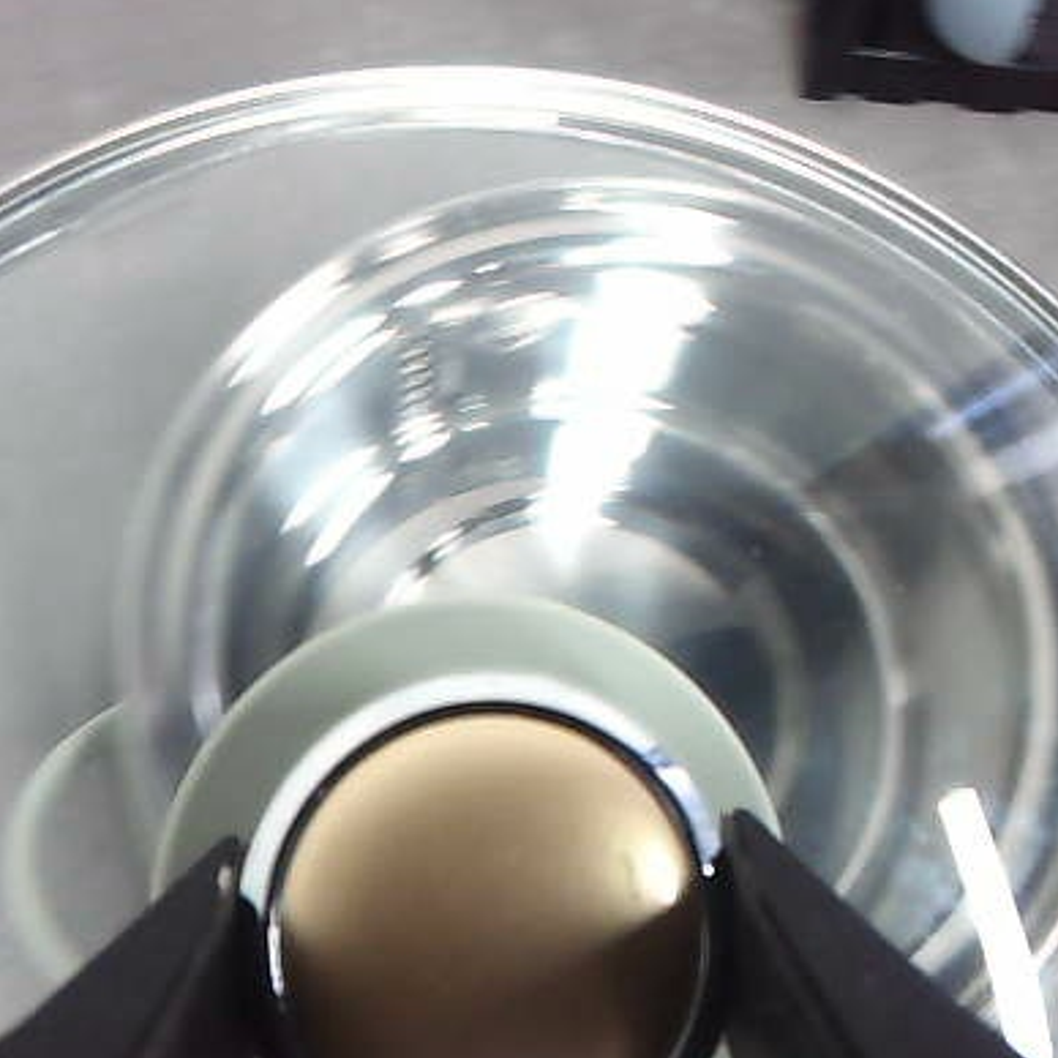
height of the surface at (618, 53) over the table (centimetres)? 0.0 cm
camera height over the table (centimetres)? 42.5 cm
